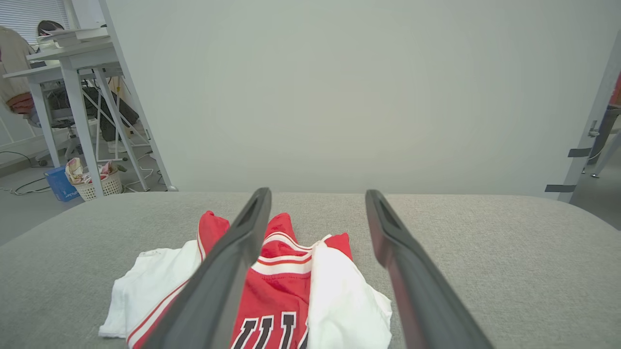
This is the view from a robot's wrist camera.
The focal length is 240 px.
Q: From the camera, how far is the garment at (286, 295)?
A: 220 mm
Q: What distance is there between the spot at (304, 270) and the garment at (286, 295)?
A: 38 mm
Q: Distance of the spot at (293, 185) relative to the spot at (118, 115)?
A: 1236 mm
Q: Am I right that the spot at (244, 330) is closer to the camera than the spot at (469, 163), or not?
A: yes
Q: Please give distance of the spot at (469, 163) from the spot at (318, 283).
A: 533 mm
